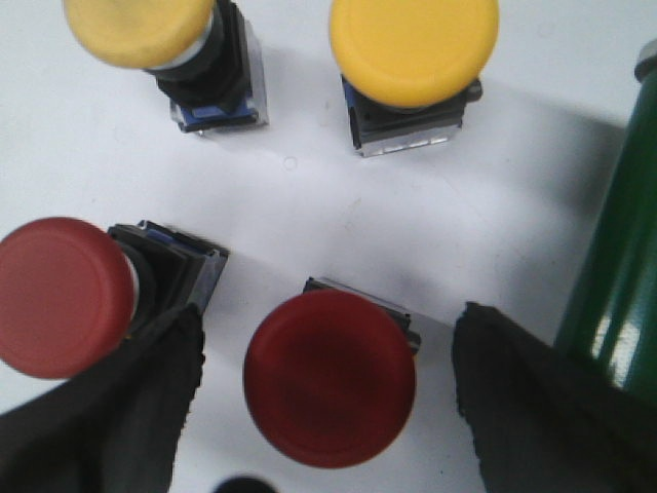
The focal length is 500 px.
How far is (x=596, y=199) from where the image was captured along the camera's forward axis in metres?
0.178

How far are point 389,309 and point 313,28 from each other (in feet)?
0.361

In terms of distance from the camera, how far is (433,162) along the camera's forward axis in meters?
0.186

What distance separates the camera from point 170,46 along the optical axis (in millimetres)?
120

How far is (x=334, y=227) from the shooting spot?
0.616ft

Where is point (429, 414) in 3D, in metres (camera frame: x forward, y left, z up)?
(0.179, -0.036, -0.068)

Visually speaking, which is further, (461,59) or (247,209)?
(247,209)

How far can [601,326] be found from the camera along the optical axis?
11.3cm

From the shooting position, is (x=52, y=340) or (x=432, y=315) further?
(x=432, y=315)

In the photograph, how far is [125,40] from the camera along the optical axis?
0.393ft

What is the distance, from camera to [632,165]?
0.117 metres

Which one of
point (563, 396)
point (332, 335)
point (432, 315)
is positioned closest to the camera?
point (563, 396)

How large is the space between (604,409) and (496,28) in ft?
0.267

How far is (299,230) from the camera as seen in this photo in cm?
18.9

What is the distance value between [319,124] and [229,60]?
0.151ft

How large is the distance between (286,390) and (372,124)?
0.268 feet

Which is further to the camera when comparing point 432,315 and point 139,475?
point 432,315

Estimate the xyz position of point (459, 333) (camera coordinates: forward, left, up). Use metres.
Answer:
(0.117, -0.030, -0.025)

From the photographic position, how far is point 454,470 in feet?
0.581

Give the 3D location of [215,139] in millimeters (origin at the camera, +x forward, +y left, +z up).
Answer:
(195, 44, 33)

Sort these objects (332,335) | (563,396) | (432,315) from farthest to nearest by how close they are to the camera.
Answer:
(432,315), (332,335), (563,396)

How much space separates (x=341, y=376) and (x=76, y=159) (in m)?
0.148

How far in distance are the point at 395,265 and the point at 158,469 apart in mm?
111
